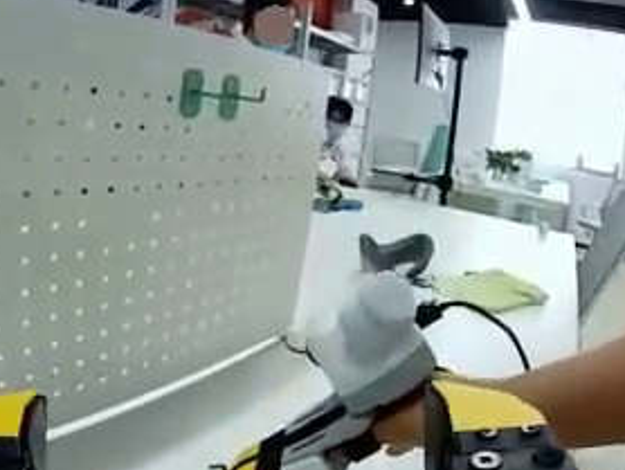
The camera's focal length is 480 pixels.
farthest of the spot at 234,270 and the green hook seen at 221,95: The spot at 234,270.
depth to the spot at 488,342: 28.9 inches.
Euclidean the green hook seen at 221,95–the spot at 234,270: 7.7 inches.
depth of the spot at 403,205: 76.5 inches.
